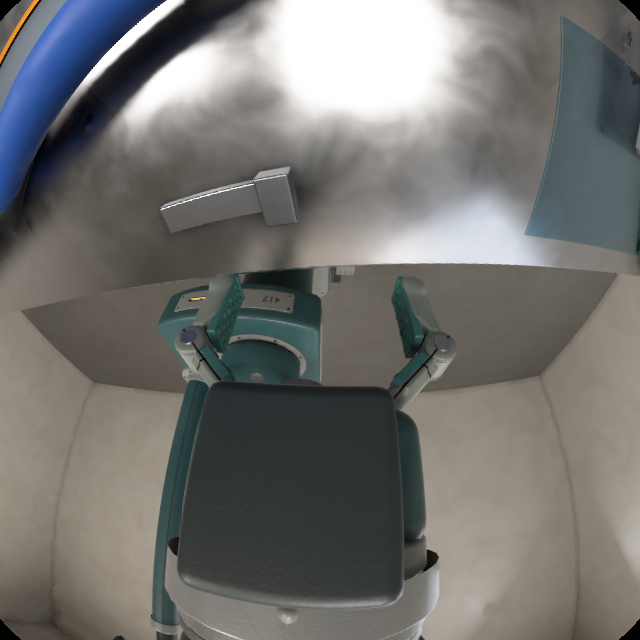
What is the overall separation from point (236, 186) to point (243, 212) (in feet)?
0.084

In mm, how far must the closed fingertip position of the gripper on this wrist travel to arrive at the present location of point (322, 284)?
713

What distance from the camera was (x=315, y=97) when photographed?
0.491ft

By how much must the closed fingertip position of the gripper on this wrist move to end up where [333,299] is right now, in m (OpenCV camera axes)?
(0.079, -0.102, 1.397)

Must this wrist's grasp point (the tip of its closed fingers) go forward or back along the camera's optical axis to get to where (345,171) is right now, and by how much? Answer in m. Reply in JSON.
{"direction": "forward", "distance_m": 0.079}

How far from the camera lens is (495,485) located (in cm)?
170.7

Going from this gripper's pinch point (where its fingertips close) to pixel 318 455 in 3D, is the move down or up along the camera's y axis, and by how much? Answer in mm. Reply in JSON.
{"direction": "down", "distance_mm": 35}

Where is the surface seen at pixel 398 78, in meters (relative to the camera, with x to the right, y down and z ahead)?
(0.059, -0.181, 0.133)

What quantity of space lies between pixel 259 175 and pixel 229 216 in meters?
0.053

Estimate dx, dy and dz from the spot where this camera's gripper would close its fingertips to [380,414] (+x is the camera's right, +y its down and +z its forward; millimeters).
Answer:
(10, 30, -82)

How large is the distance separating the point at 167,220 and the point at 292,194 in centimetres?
13.1

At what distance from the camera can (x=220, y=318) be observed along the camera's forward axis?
0.097 metres

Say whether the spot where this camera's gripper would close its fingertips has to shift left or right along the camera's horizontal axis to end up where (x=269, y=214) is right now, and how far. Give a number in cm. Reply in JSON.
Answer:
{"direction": "left", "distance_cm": 4.0}

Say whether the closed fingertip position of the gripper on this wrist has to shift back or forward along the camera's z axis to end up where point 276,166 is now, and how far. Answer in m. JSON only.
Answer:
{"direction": "forward", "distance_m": 0.076}

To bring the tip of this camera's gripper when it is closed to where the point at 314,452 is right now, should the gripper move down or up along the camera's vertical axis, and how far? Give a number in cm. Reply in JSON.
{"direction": "down", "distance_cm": 3.4}

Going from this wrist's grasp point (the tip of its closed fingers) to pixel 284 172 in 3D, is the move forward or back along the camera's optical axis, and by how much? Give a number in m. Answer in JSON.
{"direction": "forward", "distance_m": 0.059}

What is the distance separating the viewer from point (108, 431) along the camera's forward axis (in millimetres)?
2346

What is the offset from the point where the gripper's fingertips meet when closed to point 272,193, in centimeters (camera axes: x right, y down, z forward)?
(-3.6, -8.3, 6.9)

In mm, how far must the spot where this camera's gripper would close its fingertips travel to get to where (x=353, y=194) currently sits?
138

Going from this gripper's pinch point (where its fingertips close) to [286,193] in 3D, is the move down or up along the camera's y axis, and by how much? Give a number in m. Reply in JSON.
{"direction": "up", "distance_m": 0.082}
